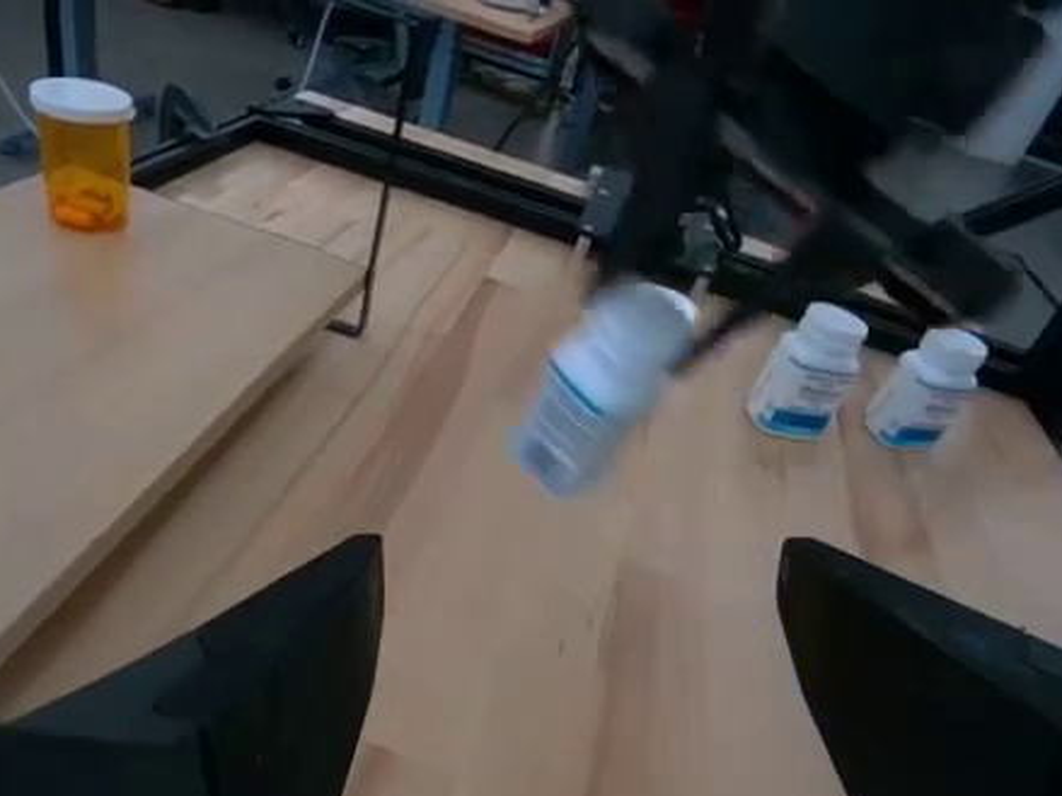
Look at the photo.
### Before I pick it up, is the white medicine bottle seen at [806, 376] wider than 0.027 meters? Answer yes or no.
yes

### Before I go further, how long is the white medicine bottle seen at [806, 376]?
0.089 meters

### How long would the small orange bottle seen at [81, 107] be if I held it up to a ruler?
0.074 meters

